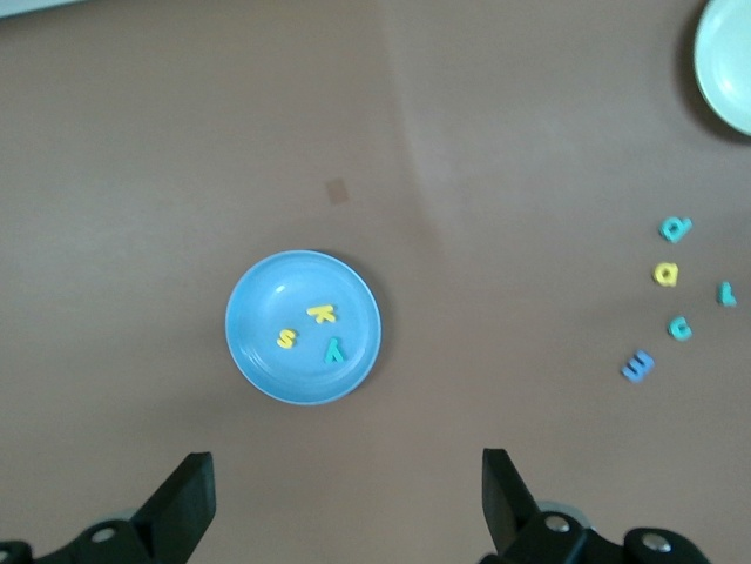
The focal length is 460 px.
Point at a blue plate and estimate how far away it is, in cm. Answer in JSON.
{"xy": [311, 364], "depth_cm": 59.9}
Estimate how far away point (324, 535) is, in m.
0.64
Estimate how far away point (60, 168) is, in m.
0.59
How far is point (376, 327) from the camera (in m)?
0.57
